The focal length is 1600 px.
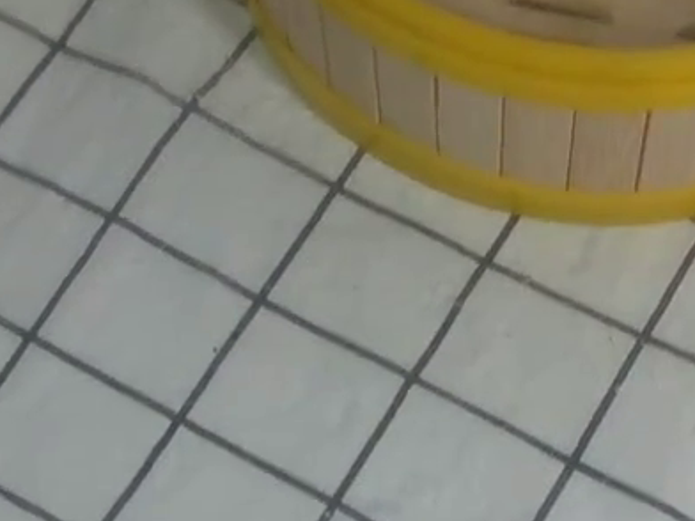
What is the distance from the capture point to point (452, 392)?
0.42 meters

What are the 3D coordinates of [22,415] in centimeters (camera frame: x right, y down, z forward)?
(-8.7, 4.1, 43.0)

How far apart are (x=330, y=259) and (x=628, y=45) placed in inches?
3.89

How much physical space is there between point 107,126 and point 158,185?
0.084 ft

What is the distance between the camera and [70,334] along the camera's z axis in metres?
0.44

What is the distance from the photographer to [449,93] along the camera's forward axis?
411mm

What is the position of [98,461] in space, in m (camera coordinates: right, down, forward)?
(-0.065, 0.053, 0.422)

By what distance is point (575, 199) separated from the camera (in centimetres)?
43.6

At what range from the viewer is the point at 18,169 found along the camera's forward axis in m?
0.47

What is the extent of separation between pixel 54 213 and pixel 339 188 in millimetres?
80

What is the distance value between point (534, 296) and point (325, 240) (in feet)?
0.20

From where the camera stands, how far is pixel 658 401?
1.368 feet

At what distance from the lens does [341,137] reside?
465 mm

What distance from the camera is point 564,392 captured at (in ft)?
1.38

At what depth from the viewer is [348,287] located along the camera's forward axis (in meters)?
0.44

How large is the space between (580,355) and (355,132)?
0.298ft

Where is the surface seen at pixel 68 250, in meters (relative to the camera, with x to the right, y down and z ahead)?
(-0.077, -0.002, 0.454)

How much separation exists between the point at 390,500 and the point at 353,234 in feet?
0.26
